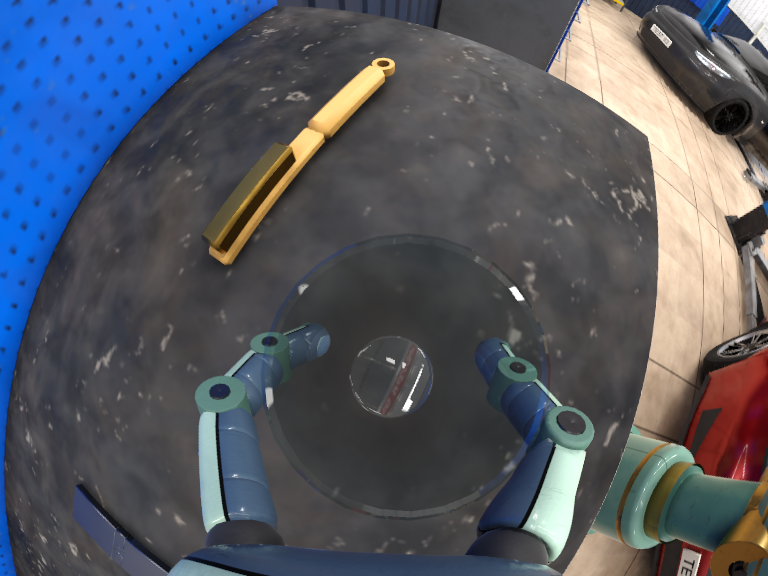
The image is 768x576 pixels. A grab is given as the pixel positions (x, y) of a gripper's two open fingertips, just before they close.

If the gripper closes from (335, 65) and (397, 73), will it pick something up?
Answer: No

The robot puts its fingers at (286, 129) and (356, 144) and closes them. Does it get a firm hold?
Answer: Yes

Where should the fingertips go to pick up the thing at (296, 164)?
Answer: [[295, 133], [335, 149]]

